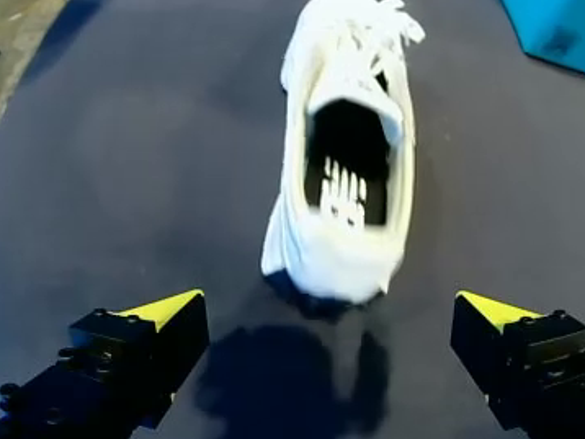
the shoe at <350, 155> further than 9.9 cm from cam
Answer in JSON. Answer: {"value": true}
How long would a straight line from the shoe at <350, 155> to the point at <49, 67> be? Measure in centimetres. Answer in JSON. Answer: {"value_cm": 37.3}
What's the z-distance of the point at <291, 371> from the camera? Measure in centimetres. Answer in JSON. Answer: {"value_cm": 23.3}
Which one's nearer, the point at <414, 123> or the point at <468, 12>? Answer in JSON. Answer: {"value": "point at <414, 123>"}
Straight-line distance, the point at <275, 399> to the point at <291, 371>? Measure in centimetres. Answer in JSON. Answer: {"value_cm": 2.5}
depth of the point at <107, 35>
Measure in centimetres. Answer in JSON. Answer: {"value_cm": 32.4}
